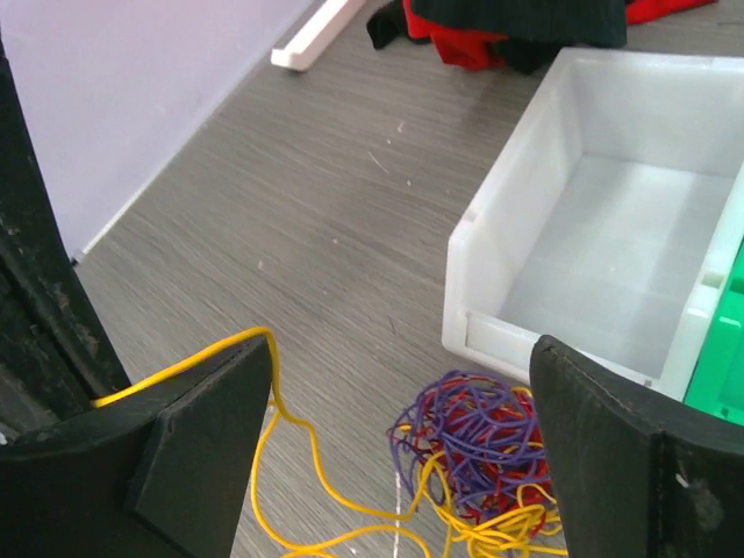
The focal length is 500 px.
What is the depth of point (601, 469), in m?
0.095
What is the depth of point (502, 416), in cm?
25.0
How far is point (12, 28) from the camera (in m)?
0.476
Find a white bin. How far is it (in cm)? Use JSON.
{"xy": [596, 237], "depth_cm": 31.1}
